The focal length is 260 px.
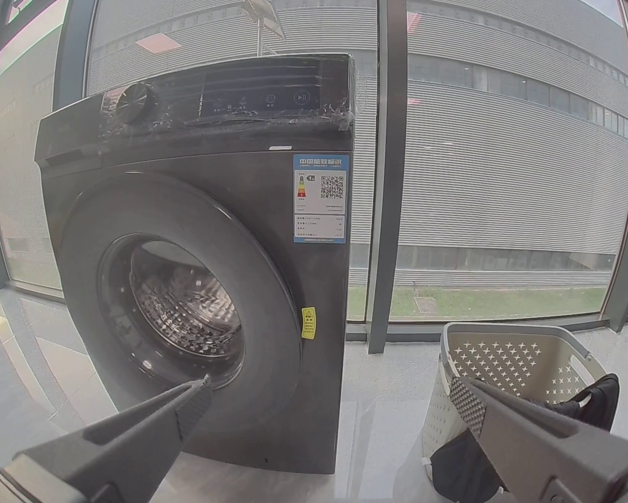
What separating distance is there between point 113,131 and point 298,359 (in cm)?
41.4

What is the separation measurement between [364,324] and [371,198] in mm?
540

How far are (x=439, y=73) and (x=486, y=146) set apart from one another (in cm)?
33.3

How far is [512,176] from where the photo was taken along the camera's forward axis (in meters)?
0.848

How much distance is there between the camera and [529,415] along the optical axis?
52mm

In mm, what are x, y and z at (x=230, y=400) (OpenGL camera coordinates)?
(-144, -252, -388)

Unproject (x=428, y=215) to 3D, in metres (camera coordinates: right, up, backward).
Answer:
(0.445, 0.143, -0.935)

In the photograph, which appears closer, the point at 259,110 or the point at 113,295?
the point at 259,110

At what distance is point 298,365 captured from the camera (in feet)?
1.089

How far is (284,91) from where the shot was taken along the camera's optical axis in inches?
10.48

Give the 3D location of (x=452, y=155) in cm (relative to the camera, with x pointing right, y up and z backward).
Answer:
(52.0, 36.3, -85.7)

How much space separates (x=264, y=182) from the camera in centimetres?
30.4

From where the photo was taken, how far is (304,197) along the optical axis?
1.001 feet

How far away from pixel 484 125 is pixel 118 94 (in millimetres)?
1103

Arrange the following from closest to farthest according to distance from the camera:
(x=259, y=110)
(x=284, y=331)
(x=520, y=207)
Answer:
(x=259, y=110), (x=284, y=331), (x=520, y=207)

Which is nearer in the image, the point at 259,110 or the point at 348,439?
the point at 259,110

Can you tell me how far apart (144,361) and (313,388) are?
34.0 centimetres

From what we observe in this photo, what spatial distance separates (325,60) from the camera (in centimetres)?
25.8

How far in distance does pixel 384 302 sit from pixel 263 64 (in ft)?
2.667

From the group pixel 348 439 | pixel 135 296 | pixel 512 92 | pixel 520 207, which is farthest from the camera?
pixel 520 207

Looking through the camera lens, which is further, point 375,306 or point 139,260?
point 375,306

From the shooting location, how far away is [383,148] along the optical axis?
763 millimetres

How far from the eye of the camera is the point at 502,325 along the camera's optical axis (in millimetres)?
527
